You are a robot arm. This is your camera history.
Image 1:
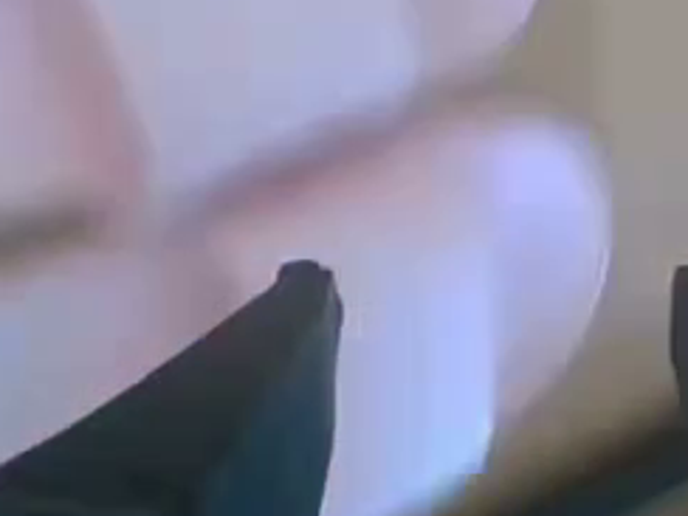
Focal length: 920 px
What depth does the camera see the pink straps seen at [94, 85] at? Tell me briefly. Around 23.3 cm.
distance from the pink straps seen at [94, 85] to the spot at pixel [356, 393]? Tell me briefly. 12.0 cm or so.
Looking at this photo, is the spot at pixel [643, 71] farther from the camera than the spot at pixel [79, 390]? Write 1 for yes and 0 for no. 1
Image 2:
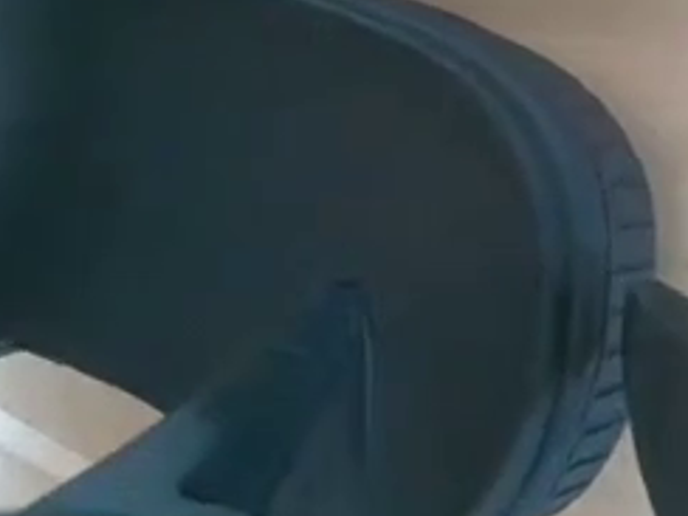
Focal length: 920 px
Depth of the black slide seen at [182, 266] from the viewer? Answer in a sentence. That's 16.8 cm.
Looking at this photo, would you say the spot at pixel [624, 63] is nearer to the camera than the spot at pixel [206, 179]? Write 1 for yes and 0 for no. 1
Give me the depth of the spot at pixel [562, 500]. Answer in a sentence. The camera is 13.2 cm from the spot at pixel [562, 500].
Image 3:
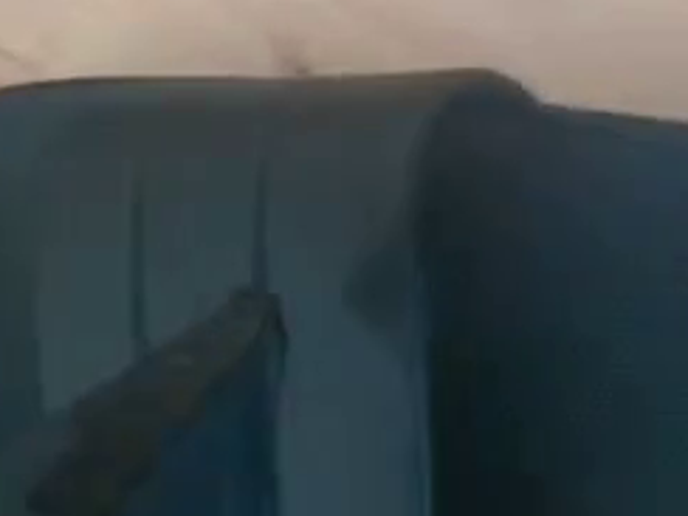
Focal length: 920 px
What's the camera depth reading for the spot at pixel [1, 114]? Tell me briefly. About 17.4 cm from the camera.
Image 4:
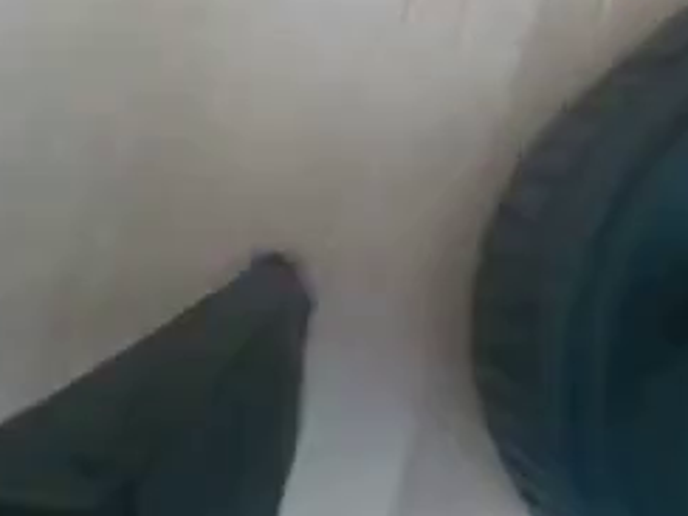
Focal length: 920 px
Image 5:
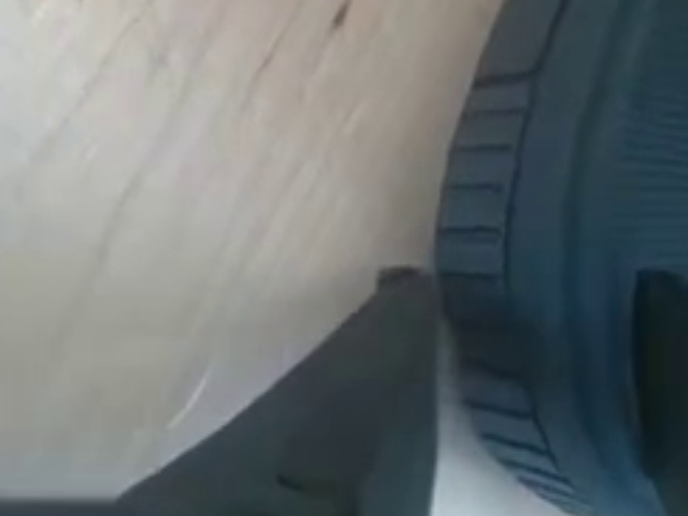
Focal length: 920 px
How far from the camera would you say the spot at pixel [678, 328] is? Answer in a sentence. That's 8.8 cm.
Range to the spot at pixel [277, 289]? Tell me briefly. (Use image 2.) Looks like 15.3 cm.
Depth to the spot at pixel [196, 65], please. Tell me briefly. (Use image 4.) Somewhere near 10.9 cm.
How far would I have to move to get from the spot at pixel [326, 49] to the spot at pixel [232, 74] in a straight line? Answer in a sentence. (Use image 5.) They're about 1.3 cm apart.
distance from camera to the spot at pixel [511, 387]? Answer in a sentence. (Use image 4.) The spot at pixel [511, 387] sits about 11.5 cm away.
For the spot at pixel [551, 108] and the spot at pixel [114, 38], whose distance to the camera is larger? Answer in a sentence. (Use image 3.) The spot at pixel [114, 38] is more distant.
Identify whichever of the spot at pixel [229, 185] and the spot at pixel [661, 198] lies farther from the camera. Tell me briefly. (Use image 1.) The spot at pixel [661, 198], by depth.
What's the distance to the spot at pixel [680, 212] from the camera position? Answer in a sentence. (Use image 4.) It's 11.0 cm away.
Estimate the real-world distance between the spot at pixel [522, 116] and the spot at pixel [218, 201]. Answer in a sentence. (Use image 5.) My estimate is 3.9 cm.
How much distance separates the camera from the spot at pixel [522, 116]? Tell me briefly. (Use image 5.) Looks like 11.3 cm.
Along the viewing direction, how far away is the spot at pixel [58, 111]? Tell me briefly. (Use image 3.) Roughly 16.4 cm from the viewpoint.
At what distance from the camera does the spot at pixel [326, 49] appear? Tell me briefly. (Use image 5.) Depth: 11.2 cm.
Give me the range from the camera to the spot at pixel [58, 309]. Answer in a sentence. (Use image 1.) It's about 24.6 cm away.
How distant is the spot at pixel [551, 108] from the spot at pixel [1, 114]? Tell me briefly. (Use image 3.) Somewhere around 10.1 cm.
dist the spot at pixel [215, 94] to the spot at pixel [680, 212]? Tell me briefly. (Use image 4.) Roughly 5.9 cm in a straight line.
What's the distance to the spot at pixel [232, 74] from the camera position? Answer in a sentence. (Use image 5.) It's about 10.5 cm away.
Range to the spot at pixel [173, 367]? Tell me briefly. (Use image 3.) Close to 8.0 cm.
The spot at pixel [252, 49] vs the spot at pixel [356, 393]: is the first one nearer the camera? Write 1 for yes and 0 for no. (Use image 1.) 1
